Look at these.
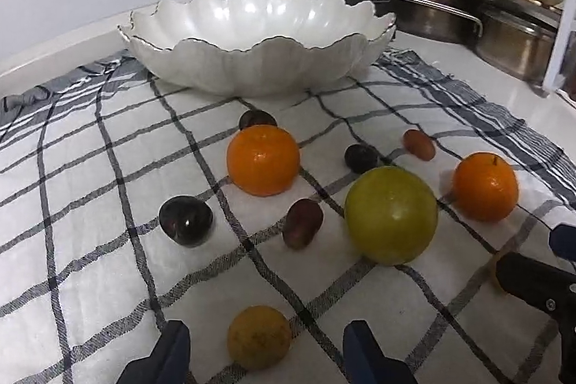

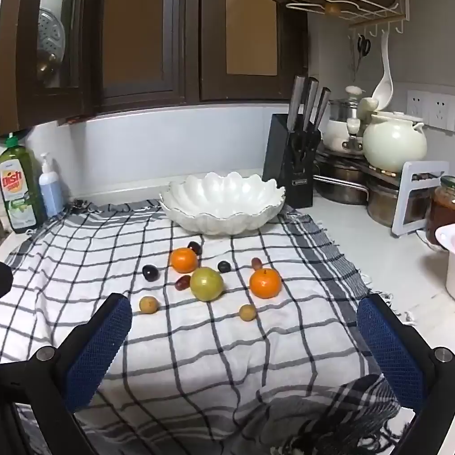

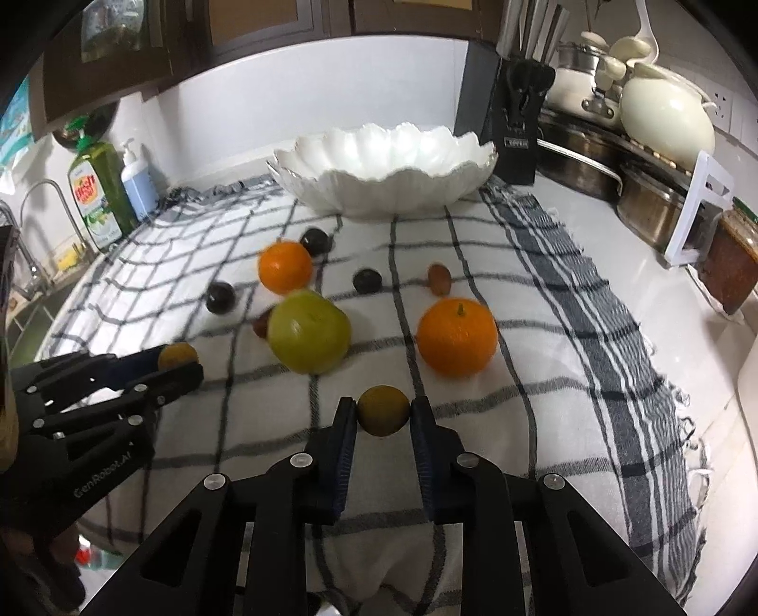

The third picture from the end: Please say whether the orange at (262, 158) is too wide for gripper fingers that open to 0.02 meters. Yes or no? Yes.
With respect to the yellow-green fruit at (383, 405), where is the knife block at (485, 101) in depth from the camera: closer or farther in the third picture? farther
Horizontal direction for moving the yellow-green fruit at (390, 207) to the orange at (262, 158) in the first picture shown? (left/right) left
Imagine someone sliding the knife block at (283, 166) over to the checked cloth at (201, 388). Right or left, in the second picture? left
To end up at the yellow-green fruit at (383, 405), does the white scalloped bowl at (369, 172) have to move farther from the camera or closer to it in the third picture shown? closer
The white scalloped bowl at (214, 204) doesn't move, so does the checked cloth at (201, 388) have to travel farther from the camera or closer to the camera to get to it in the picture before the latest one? farther
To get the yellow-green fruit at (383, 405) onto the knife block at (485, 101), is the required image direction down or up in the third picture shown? up
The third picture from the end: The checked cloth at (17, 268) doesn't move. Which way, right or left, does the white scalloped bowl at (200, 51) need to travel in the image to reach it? left
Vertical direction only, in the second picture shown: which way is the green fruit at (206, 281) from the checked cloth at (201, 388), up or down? up
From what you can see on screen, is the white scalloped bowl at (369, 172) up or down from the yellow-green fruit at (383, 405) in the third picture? up
